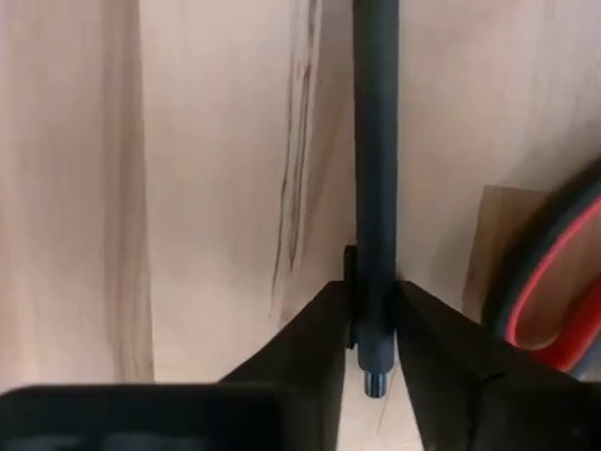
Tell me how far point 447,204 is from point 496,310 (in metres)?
0.03

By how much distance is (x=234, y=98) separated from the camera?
0.10m

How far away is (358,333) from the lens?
4.23 inches

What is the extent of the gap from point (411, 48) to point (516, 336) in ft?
0.26

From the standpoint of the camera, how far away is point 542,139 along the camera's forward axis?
8.9 centimetres

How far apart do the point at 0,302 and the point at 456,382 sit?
0.442 feet

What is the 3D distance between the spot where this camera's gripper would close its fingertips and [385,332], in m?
0.01

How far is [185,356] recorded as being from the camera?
0.12m

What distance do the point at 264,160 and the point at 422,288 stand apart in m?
0.05

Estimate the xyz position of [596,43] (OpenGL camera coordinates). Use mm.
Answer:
(64, 40, -82)

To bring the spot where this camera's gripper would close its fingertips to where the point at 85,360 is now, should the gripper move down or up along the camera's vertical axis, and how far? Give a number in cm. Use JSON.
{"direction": "down", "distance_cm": 2.3}

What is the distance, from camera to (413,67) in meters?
0.09

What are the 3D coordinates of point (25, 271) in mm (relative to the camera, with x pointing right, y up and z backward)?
(-80, -13, -126)

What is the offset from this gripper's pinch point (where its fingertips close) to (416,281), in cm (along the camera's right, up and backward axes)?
(1.0, 0.4, 0.3)

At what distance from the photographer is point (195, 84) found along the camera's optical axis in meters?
0.10

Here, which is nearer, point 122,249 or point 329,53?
point 329,53

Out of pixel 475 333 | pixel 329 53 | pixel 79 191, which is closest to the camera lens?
pixel 475 333

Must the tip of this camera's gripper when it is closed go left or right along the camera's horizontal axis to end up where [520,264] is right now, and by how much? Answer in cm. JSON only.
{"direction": "right", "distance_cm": 3.4}

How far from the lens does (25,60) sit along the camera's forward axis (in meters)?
0.11

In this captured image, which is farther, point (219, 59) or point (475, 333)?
point (219, 59)

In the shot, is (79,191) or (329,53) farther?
(79,191)

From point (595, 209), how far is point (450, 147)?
0.117 feet

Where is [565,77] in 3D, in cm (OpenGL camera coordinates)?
(5.9, 3.3, -8.5)

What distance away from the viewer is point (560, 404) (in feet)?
0.13

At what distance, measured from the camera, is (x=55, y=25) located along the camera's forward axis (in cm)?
10.4

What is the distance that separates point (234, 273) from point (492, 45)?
8.5cm

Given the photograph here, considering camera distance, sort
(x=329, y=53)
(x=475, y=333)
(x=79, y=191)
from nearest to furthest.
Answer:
1. (x=475, y=333)
2. (x=329, y=53)
3. (x=79, y=191)
